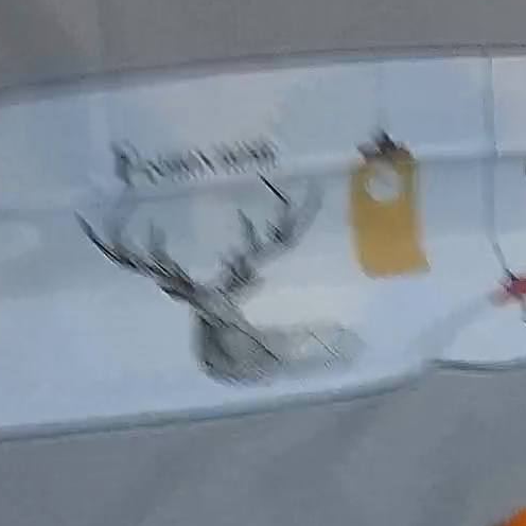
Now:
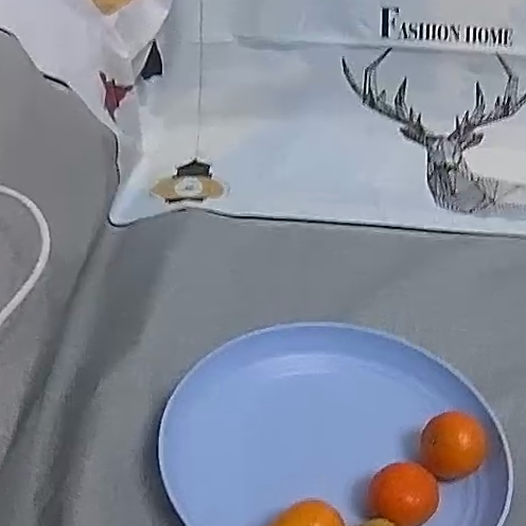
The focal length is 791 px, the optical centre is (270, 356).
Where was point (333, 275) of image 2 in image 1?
[84, 500]
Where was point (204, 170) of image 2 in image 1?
out of view
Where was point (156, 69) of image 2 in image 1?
out of view
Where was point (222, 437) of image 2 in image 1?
out of view
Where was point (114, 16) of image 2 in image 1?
out of view
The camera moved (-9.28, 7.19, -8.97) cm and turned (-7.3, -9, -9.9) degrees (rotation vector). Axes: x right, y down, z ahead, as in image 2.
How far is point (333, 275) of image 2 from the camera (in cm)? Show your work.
Same point in image 1: (84, 500)
Lens distortion: too large to triangulate
Estimated depth ≈ 57.4 cm
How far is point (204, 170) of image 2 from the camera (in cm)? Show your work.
Same point in image 1: out of view, so can't triangulate
Estimated depth ≈ 67.2 cm
